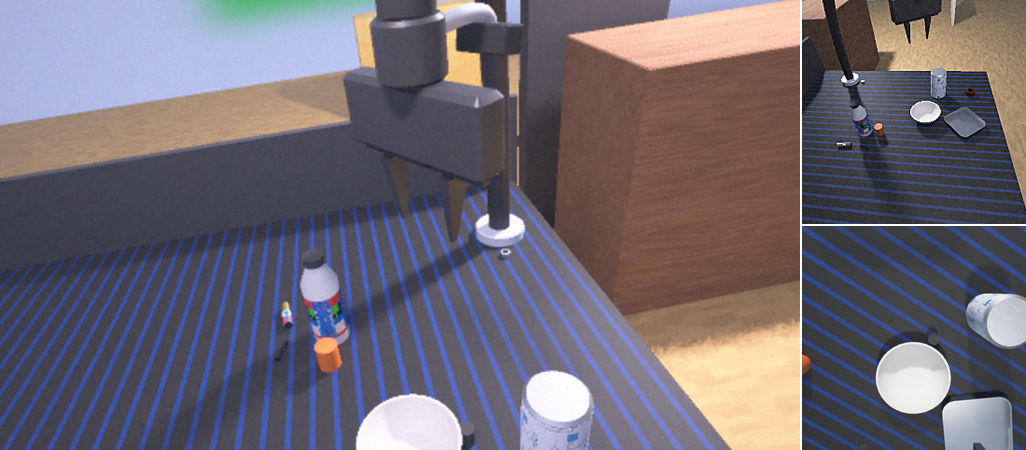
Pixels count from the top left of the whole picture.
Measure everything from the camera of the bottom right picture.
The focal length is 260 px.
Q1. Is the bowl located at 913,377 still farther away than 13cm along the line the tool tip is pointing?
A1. Yes

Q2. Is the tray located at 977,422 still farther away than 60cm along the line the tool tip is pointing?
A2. No

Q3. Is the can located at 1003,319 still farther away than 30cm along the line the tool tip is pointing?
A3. No

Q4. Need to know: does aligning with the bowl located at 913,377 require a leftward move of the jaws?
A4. Yes

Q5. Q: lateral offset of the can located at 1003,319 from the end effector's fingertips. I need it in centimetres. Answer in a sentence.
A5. Seen from the wrist camera, the can located at 1003,319 is offset from the fingertips by 9.7cm to the right.

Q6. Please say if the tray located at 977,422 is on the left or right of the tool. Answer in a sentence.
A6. To bring the tool in line with the tray located at 977,422, nudge it right.

